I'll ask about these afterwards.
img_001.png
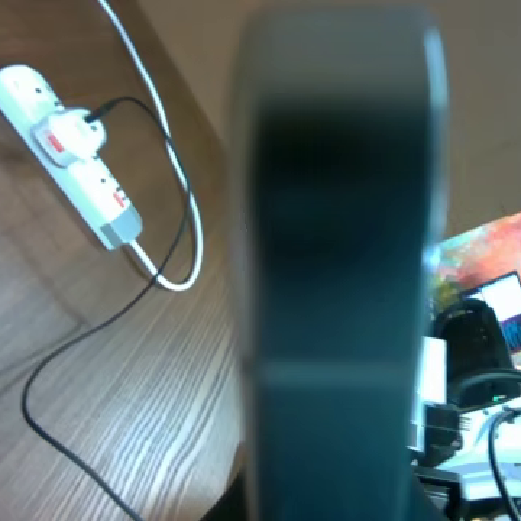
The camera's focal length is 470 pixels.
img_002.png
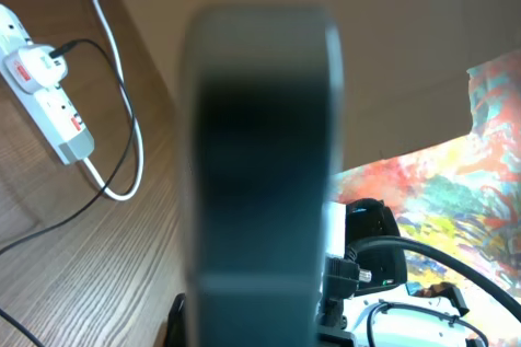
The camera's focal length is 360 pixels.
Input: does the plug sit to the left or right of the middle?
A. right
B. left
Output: B. left
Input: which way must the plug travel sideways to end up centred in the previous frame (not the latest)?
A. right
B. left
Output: A. right
